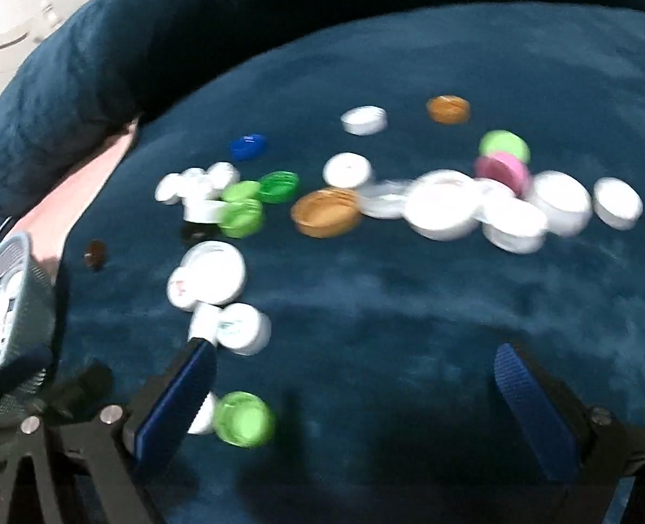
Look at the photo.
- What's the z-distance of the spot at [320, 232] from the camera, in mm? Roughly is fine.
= 201
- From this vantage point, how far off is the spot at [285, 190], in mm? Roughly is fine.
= 243
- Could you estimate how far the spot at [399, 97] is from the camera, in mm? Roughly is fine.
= 287
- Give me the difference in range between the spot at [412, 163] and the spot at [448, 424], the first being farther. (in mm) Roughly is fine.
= 91
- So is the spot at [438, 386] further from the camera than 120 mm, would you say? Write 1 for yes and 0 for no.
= 1
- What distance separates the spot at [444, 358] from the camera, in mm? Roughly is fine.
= 151
